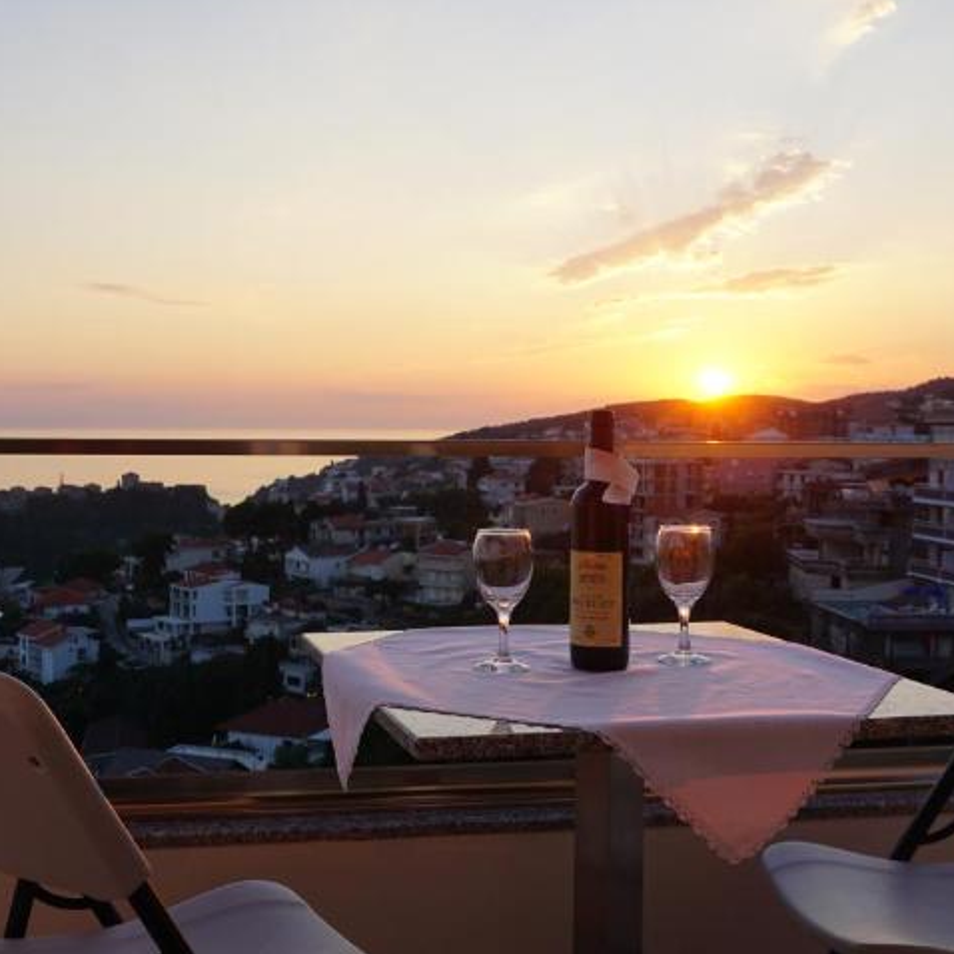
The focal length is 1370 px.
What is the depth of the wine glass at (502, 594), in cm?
184.1
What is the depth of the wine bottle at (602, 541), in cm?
177.0
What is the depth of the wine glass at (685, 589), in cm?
185.4
